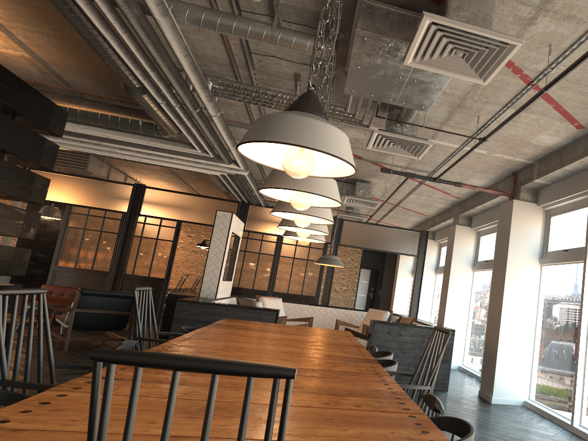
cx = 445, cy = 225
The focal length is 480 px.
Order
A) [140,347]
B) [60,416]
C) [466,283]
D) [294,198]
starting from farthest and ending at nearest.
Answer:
[466,283] > [140,347] > [294,198] > [60,416]

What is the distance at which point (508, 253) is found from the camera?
6375mm

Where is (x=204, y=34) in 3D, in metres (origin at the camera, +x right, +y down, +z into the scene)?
(-1.99, -1.57, 3.94)

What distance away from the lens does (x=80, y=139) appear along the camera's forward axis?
250 inches

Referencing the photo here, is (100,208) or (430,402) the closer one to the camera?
(430,402)

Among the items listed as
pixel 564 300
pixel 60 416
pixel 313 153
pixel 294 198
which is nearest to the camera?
pixel 60 416

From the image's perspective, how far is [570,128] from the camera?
4937mm

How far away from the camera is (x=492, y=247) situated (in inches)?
335

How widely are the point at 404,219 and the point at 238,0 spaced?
8691 millimetres

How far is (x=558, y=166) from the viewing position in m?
5.61

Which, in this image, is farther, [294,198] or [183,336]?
[183,336]

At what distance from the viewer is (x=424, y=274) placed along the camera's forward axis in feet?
38.5

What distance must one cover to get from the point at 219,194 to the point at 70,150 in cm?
450

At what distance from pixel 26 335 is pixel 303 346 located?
6258mm

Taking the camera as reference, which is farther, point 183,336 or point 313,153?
point 183,336

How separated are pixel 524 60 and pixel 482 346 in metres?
5.59

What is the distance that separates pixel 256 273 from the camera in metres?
10.9

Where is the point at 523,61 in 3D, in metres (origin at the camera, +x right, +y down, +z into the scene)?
(0.60, -1.28, 3.72)

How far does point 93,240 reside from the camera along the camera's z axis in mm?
10127

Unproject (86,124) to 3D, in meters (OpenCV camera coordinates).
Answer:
(-5.23, -1.47, 6.97)

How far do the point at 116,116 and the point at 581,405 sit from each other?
246 inches

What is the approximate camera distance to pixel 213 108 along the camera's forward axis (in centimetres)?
452

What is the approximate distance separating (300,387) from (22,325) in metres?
1.17
